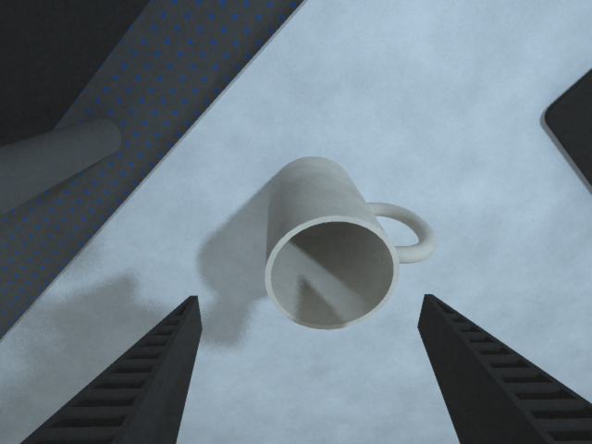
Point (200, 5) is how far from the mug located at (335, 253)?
745 mm

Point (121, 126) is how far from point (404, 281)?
808 mm

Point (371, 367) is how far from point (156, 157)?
756 mm

